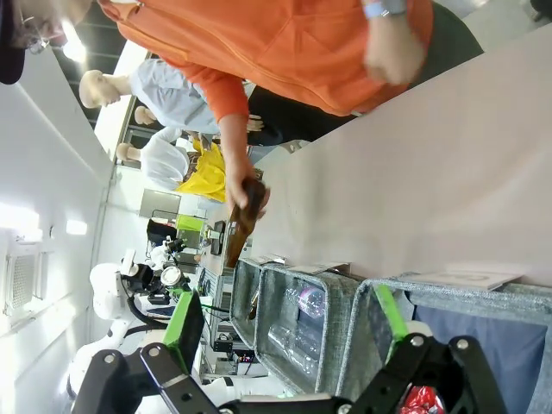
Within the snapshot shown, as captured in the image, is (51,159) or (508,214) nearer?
(508,214)

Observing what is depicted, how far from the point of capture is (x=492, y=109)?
12.50 inches

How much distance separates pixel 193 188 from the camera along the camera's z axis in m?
2.456

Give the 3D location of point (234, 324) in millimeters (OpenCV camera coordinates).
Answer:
(-134, 354, 943)

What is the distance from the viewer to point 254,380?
972 mm

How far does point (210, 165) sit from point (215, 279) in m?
0.901

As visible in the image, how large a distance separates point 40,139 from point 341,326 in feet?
9.655

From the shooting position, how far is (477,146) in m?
0.338

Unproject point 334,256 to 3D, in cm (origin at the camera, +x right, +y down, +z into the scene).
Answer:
(11.8, 9.0, 63.1)

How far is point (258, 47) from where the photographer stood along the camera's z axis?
471 mm

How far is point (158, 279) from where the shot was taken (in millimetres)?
836

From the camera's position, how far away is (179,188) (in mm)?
2451

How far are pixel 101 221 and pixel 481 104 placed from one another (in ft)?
18.109

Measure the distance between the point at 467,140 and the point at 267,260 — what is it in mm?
687

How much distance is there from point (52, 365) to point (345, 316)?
3.939 m

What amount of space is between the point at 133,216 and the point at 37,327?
2936mm

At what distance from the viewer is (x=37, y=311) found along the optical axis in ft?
8.058

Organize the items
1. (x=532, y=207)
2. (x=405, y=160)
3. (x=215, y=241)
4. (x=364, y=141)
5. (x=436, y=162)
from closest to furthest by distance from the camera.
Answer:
(x=532, y=207) → (x=436, y=162) → (x=405, y=160) → (x=364, y=141) → (x=215, y=241)

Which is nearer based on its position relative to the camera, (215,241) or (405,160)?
(405,160)

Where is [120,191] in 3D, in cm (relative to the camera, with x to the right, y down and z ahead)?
(-278.4, -37.0, 510.8)

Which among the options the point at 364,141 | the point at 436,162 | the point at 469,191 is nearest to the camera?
the point at 469,191

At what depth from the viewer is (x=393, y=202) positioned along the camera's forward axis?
48.7cm

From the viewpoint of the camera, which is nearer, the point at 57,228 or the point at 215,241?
the point at 215,241
